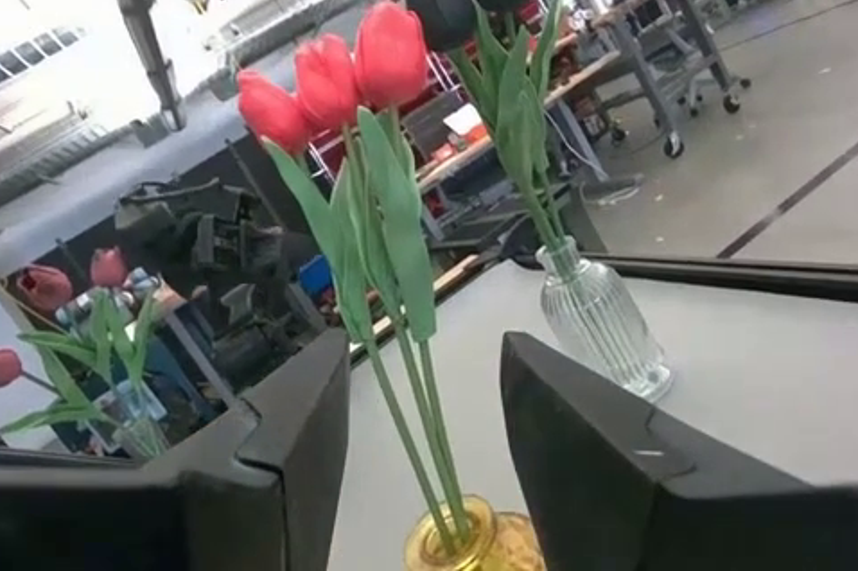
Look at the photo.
**Question:** Measure the sideways offset of the stem at [440, 444] from the jaws. (in cm)
**Answer:** right by 1.9 centimeters

**Question:** Compute the up-down displacement of the stem at [440, 444] from the gripper's pointing axis in the gripper frame. (in cm)
**Answer:** down by 11.7 centimeters

**Question:** Advance the TCP 30 centimeters along its approach direction: would it remain short of the stem at [440, 444]? Write 1 for yes and 0 for no.
**Answer:** 0

